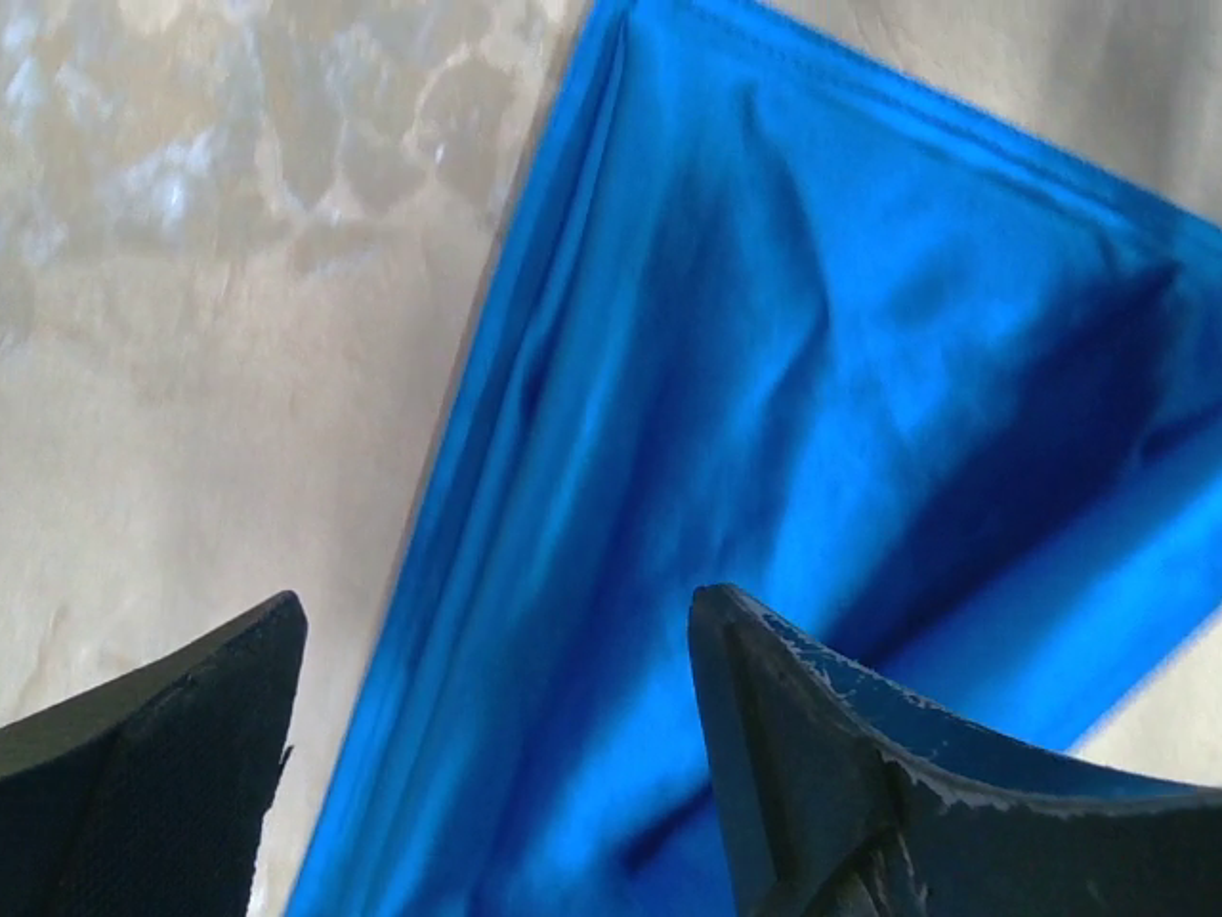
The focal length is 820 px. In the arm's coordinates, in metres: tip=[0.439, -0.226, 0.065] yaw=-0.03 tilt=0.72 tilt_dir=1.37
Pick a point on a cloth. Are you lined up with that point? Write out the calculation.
Cloth: at (881, 381)
Spot straight below the gripper: (492, 554)
Gap right in the image ≈ 0.097 m
Gap up in the image ≈ 0.039 m
Image right, in the arm's axes = (cos(yaw), sin(yaw)) = (cos(-0.03), sin(-0.03)) = (1.000, -0.030)
Image up, in the arm's axes = (-sin(yaw), cos(yaw)) = (0.030, 1.000)
Move = gap right * image right + gap up * image up = 0.097 * (1.000, -0.030) + 0.039 * (0.030, 1.000) = (0.098, 0.036) m
Goal = tip + move = (0.439, -0.226) + (0.098, 0.036) = (0.537, -0.190) m
Distance to move = sqrt(0.098^2 + 0.036^2) = 0.104 m
Lined up (within 0.02 m)? 0.104 >= 0.02, so no
